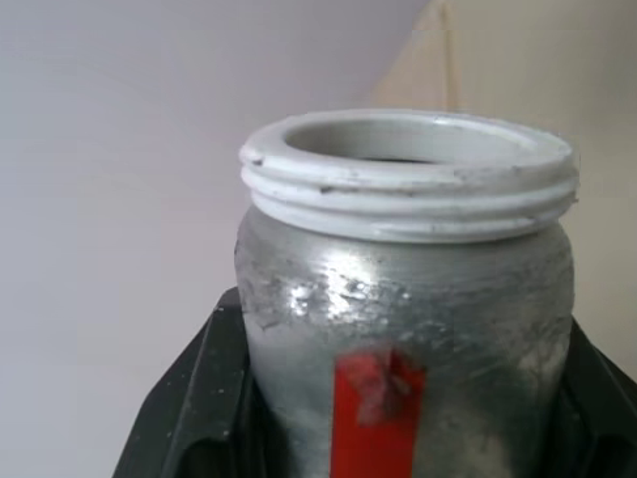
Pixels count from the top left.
**Please tell me the depth of the spot at pixel (535, 413) as seen from the camera. Use a full sentence.**
The range from the camera to the spot at pixel (535, 413) is 6.2cm.

**Please tell me the depth of the spot at pixel (535, 270) as seen from the camera. Use a full sentence.**
The range from the camera to the spot at pixel (535, 270) is 5.8cm.

**Please tell me the depth of the spot at pixel (440, 324) as seen from the camera. Use a full sentence.**
The range from the camera to the spot at pixel (440, 324) is 5.5cm.

